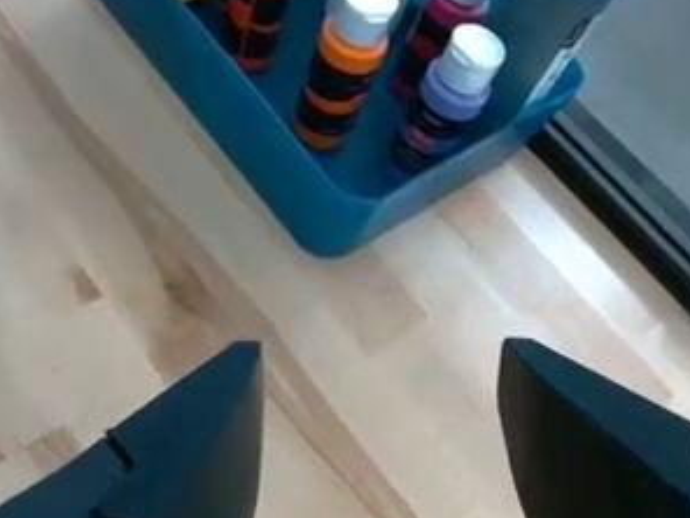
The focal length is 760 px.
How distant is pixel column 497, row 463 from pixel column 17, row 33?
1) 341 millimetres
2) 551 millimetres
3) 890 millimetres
1) 341 millimetres

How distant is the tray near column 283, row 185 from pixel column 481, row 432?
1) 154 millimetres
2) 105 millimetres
1) 154 millimetres

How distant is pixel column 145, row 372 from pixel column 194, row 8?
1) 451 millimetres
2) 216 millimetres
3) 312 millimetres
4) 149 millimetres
2) 216 millimetres

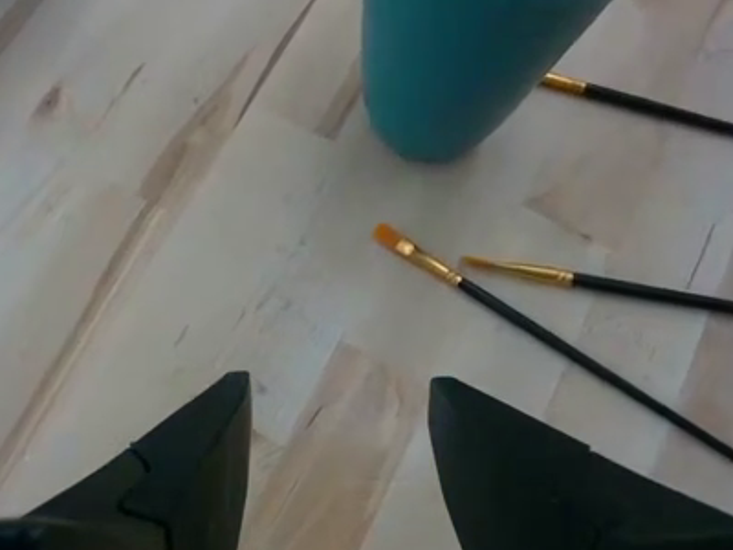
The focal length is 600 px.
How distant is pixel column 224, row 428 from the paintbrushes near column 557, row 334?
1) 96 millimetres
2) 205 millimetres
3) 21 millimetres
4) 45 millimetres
2) 205 millimetres

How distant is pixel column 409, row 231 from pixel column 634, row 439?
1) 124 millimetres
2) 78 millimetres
1) 124 millimetres

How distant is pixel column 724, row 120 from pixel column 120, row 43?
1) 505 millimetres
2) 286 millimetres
2) 286 millimetres

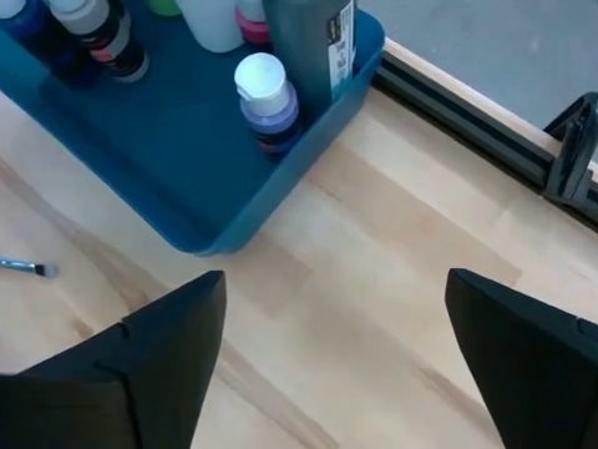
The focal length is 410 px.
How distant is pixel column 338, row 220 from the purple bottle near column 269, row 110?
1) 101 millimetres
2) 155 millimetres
1) 101 millimetres

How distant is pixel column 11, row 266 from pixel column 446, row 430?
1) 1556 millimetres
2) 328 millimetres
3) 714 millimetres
2) 328 millimetres

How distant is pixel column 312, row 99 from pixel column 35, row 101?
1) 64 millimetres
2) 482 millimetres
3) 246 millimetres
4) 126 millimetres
3) 246 millimetres

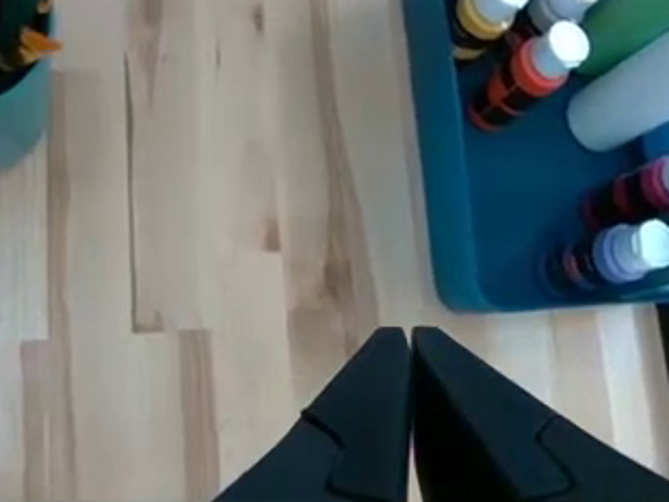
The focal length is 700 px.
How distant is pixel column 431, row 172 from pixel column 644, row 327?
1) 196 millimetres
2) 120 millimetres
1) 196 millimetres

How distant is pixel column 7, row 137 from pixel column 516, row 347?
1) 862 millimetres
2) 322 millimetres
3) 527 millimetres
2) 322 millimetres

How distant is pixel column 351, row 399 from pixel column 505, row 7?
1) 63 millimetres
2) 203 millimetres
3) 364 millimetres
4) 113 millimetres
3) 364 millimetres

